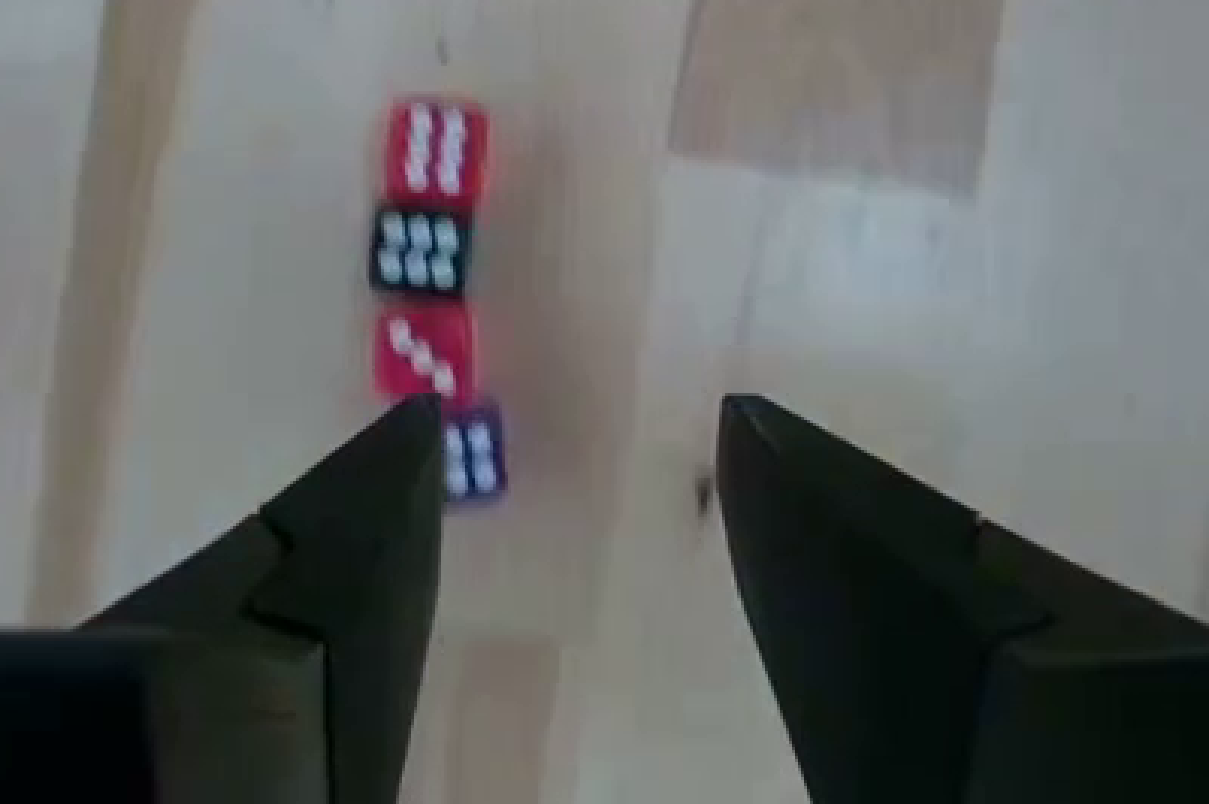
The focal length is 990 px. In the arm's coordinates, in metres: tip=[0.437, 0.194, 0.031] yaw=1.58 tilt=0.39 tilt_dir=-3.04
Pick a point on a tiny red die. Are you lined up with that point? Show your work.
Tiny red die: at (424, 333)
Going straight down, the gripper lands at: (580, 399)
Offset right in the image: about -0.022 m
Offset up in the image: about 0.010 m
Image right, in the arm's axes = (cos(yaw), sin(yaw)) = (cos(1.58), sin(1.58)) = (-0.009, 1.000)
Image up, in the arm's axes = (-sin(yaw), cos(yaw)) = (-1.000, -0.009)
Move = offset right * image right + offset up * image up = -0.022 * (-0.009, 1.000) + 0.010 * (-1.000, -0.009) = (-0.010, -0.022) m
New position = tip + move = (0.437, 0.194) + (-0.010, -0.022) = (0.427, 0.172) m
Distance to move = sqrt((-0.010)^2 + (-0.022)^2) = 0.024 m
Lined up (within 0.02 m)? 0.024 >= 0.02, so no
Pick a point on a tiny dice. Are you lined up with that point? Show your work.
Tiny dice: at (439, 125)
Going straight down, the gripper lands at: (580, 399)
Offset right in the image: about -0.020 m
Offset up in the image: about 0.039 m
Image right, in the arm's axes = (cos(yaw), sin(yaw)) = (cos(1.58), sin(1.58)) = (-0.009, 1.000)
Image up, in the arm's axes = (-sin(yaw), cos(yaw)) = (-1.000, -0.009)
Move = offset right * image right + offset up * image up = -0.020 * (-0.009, 1.000) + 0.039 * (-1.000, -0.009) = (-0.039, -0.020) m
New position = tip + move = (0.437, 0.194) + (-0.039, -0.020) = (0.398, 0.174) m
Distance to move = sqrt((-0.039)^2 + (-0.020)^2) = 0.044 m
Lined up (within 0.02 m)? 0.044 >= 0.02, so no
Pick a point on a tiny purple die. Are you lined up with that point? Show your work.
Tiny purple die: at (473, 427)
Going straight down, the gripper lands at: (580, 399)
Offset right in the image: about -0.015 m
Offset up in the image: about -0.003 m
Image right, in the arm's axes = (cos(yaw), sin(yaw)) = (cos(1.58), sin(1.58)) = (-0.009, 1.000)
Image up, in the arm's axes = (-sin(yaw), cos(yaw)) = (-1.000, -0.009)
Move = offset right * image right + offset up * image up = -0.015 * (-0.009, 1.000) + (-0.003) * (-1.000, -0.009) = (0.003, -0.015) m
New position = tip + move = (0.437, 0.194) + (0.003, -0.015) = (0.440, 0.179) m
Distance to move = sqrt(0.003^2 + (-0.015)^2) = 0.015 m
Lined up (within 0.02 m)? 0.015 < 0.02, so yes
